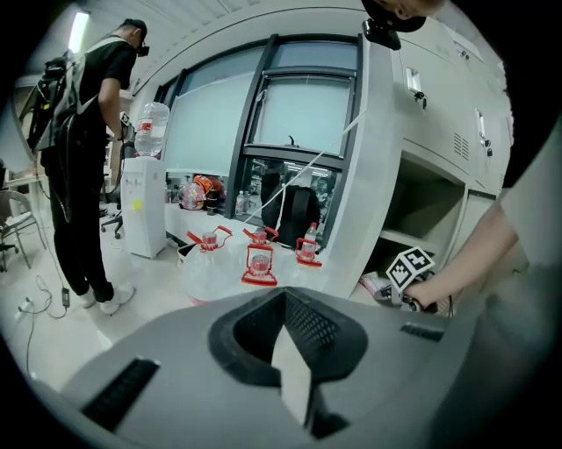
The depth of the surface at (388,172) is 24.3 cm.
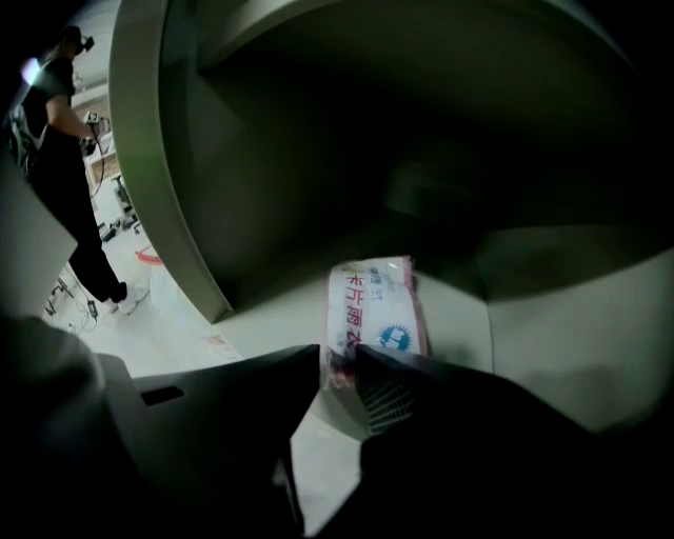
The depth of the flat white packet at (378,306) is 13.0 cm.
